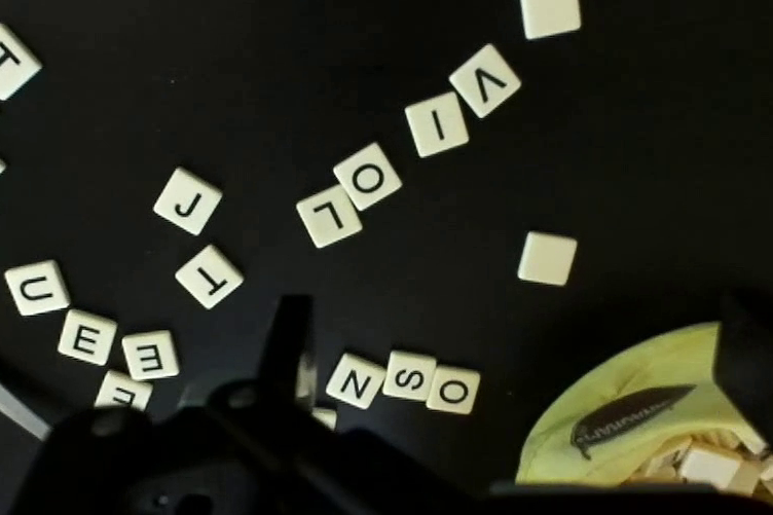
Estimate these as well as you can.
**Question:** How far does the blank-faced block at <548, 257> lie from the point of view of this shot?
**Answer:** Approx. 11.4 inches

**Question:** How wide should I open the fingers to get around the blank-faced block at <548, 257>?
**Answer:** Approx. 0.8 inches

